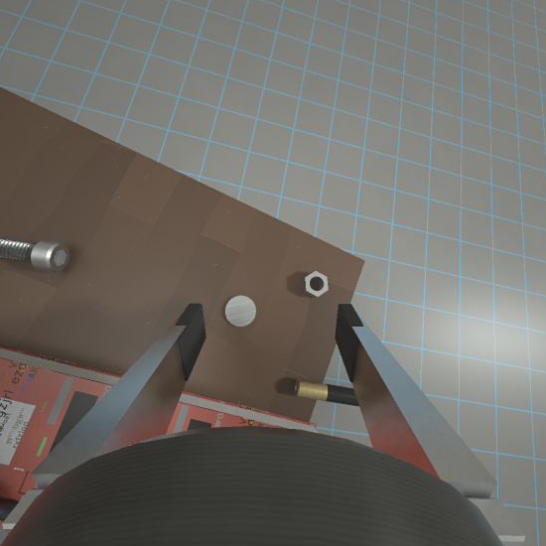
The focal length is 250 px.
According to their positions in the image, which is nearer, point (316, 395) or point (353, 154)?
point (316, 395)

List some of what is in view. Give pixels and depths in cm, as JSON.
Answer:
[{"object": "nut", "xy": [321, 281], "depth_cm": 17.7}, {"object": "bolt", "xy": [36, 254], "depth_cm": 13.8}, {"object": "battery", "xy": [326, 392], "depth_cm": 15.8}, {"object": "coin", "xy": [240, 311], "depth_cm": 16.7}]

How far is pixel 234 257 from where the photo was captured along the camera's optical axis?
0.575 ft

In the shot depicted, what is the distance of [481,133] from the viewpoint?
9.37 inches

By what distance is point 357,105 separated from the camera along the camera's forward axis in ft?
0.723

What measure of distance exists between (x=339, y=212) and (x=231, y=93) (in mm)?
133

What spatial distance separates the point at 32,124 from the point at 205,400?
0.223m

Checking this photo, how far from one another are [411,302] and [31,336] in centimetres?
25.7

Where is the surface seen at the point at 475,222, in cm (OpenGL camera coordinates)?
(17.7, 4.4, -21.7)

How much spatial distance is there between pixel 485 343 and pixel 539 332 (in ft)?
0.178

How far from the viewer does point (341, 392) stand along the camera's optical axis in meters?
0.160

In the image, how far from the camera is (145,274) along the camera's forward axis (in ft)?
0.536

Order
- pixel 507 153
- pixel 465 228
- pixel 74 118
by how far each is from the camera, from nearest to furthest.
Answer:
pixel 74 118 → pixel 465 228 → pixel 507 153

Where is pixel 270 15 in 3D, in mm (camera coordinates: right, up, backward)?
(-2, 237, -224)

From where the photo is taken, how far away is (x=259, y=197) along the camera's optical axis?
0.619 feet

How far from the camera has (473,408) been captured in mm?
184

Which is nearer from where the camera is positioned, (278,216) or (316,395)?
(316,395)

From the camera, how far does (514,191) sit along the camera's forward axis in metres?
0.231
